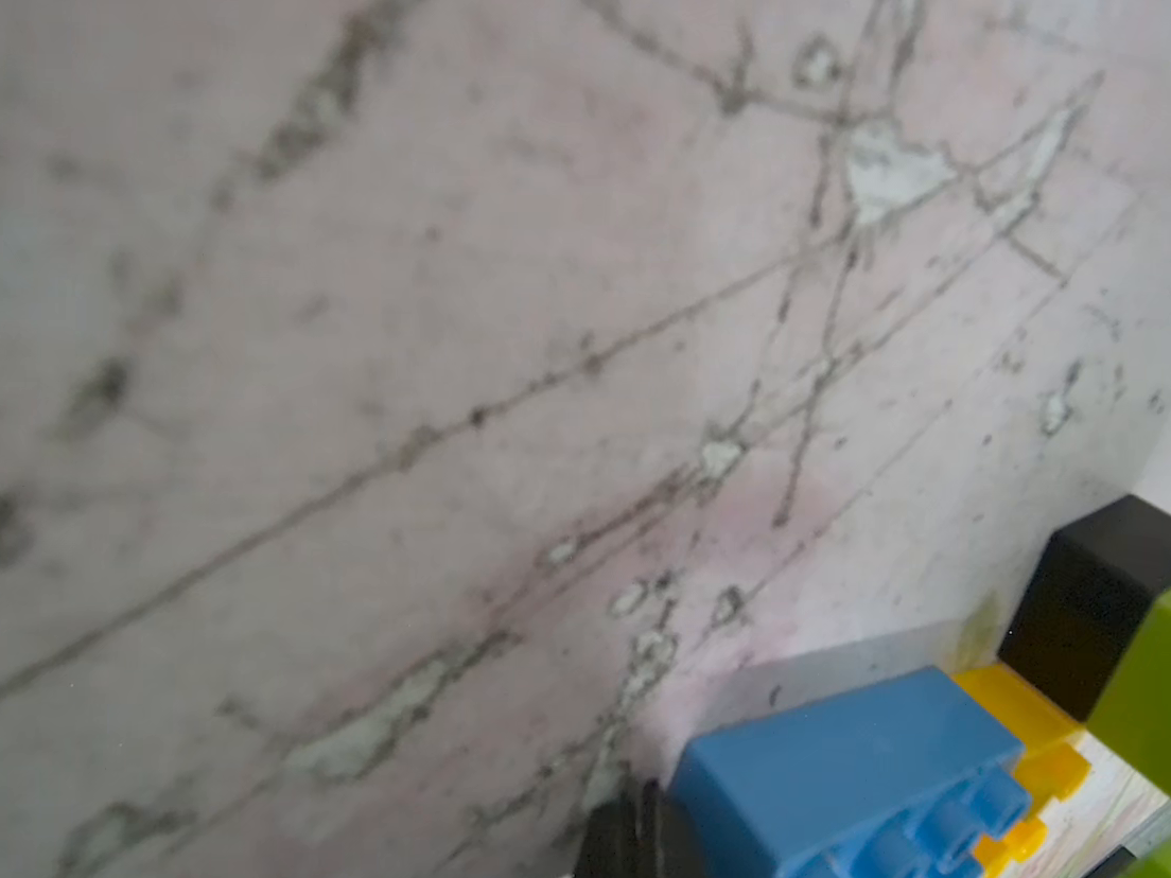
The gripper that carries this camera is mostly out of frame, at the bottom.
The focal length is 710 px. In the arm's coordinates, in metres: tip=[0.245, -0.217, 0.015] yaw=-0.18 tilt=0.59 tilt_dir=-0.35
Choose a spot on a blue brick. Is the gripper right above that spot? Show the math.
Blue brick: at (839, 800)
Going straight down, the gripper lands at: (625, 825)
Gap right in the picture: about 0.024 m
Gap up in the picture: about 0.005 m
Picture right, in the arm's axes = (cos(yaw), sin(yaw)) = (cos(-0.18), sin(-0.18)) = (0.984, -0.179)
Picture up, in the arm's axes = (-sin(yaw), cos(yaw)) = (0.179, 0.984)
Move = gap right * picture right + gap up * picture up = 0.024 * (0.984, -0.179) + 0.005 * (0.179, 0.984) = (0.025, 0.001) m
New position = tip + move = (0.245, -0.217) + (0.025, 0.001) = (0.270, -0.216) m
Length of the move = sqrt(0.025^2 + 0.001^2) = 0.025 m
Lined up (within 0.02 m)? 0.025 >= 0.02, so no
